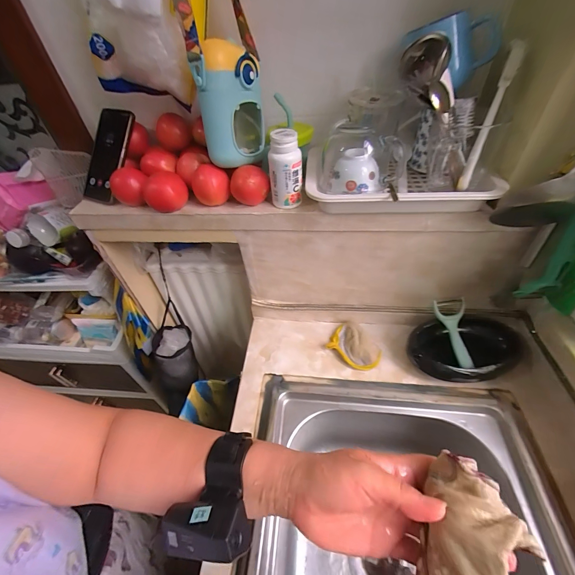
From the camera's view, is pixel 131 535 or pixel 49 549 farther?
pixel 131 535

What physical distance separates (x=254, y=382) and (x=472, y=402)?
1.233 ft

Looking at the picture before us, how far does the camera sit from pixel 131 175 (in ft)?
1.493

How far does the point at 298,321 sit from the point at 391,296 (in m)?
0.203

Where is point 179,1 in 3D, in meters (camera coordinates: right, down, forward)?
(-0.118, -0.313, 0.307)

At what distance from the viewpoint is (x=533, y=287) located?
431 millimetres

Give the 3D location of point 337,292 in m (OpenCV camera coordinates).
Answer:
(0.102, 0.011, 0.579)

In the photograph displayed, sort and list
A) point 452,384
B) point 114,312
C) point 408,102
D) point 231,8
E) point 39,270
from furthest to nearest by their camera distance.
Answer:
point 114,312, point 39,270, point 452,384, point 408,102, point 231,8

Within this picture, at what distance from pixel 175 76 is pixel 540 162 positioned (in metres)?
0.499

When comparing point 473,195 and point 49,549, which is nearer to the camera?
point 49,549

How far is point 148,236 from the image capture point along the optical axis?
19.81 inches

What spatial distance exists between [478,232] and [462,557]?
40.7cm

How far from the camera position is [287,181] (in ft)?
1.383

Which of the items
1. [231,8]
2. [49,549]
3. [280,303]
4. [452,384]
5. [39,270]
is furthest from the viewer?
[39,270]

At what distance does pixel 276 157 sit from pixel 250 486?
389mm

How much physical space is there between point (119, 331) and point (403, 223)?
774 millimetres

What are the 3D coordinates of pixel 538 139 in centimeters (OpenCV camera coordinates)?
(31.3, -18.5, 35.8)

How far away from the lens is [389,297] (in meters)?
0.568

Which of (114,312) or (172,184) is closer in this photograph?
(172,184)

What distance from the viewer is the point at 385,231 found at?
0.462 meters

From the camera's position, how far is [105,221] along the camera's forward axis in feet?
1.588

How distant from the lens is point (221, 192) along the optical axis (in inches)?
17.80

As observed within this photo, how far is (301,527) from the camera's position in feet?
0.737
